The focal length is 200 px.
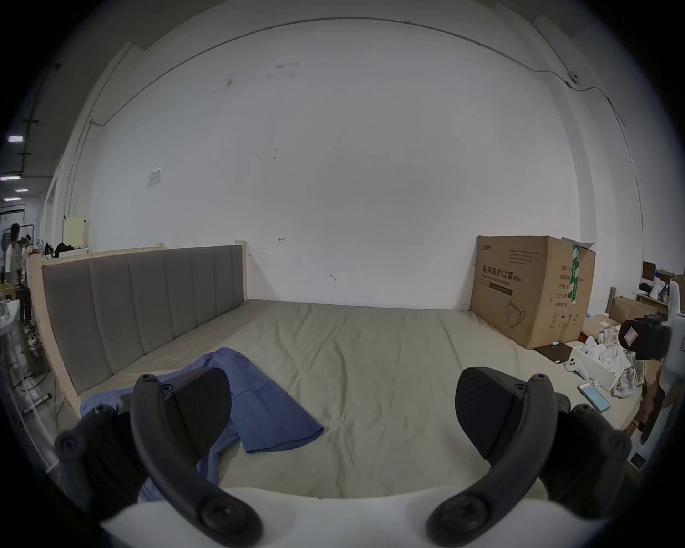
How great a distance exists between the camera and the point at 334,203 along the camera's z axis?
1.171 metres

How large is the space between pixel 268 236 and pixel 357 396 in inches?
42.34

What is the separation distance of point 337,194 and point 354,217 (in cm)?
17.3

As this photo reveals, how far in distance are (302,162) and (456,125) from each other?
3.626 ft

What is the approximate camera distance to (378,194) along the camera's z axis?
114.5 centimetres

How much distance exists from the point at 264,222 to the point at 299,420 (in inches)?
44.95

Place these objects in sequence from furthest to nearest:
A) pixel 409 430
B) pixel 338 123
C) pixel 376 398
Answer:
pixel 338 123 → pixel 376 398 → pixel 409 430

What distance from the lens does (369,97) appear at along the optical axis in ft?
3.401

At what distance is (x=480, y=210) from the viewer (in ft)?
3.624

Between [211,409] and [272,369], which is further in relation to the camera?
[272,369]

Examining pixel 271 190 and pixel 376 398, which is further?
pixel 271 190

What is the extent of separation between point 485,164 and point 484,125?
1.150 feet

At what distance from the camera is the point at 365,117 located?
3.490 ft

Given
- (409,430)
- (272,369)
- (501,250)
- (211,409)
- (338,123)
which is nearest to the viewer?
(211,409)

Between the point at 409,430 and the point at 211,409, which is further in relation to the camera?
the point at 409,430

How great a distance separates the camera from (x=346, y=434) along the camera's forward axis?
13.07 inches

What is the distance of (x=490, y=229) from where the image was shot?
3.672ft

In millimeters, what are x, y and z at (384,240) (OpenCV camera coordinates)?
(246, -202, 1187)

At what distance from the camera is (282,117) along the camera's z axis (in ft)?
3.570

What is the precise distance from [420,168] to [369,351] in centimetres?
109.3

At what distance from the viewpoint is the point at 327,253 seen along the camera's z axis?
1.218 meters

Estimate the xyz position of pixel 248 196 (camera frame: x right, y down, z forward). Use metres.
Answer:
(-0.619, -0.516, 1.184)

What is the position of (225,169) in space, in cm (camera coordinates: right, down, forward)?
(-82.6, -74.2, 115.4)
